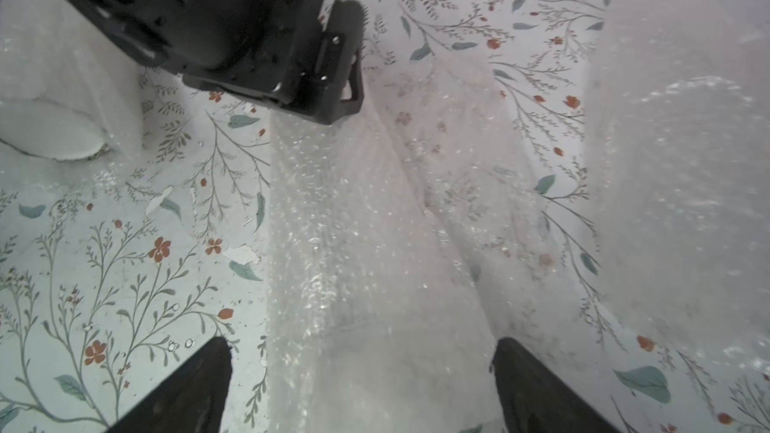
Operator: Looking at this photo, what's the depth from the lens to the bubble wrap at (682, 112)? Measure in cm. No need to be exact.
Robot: 20 cm
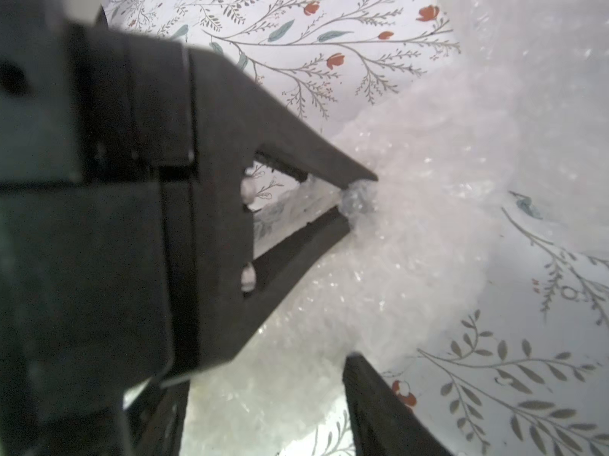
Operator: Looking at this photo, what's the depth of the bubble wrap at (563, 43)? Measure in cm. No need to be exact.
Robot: 11 cm
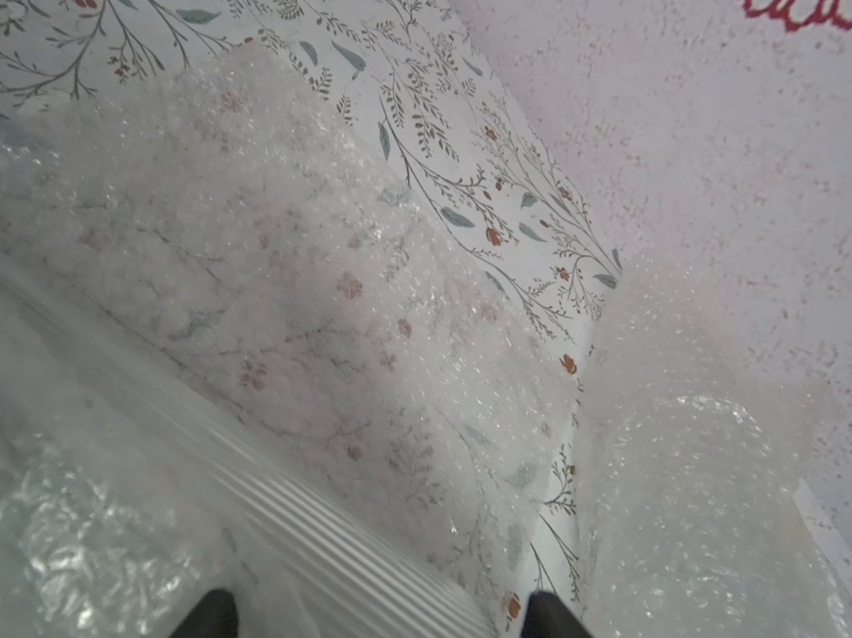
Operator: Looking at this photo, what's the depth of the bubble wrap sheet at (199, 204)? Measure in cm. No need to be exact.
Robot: 25 cm
